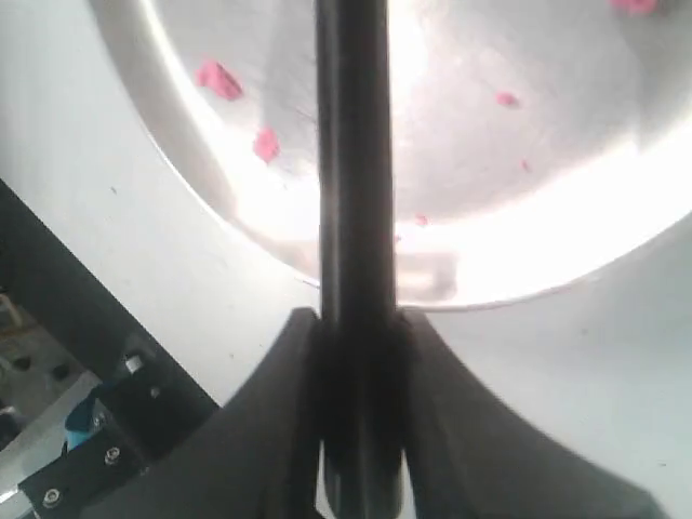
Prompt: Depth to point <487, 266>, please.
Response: 180mm

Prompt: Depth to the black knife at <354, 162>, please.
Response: 110mm

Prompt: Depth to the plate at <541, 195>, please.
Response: 169mm

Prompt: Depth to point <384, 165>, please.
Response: 112mm

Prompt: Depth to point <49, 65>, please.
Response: 333mm

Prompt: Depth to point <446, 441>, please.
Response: 74mm

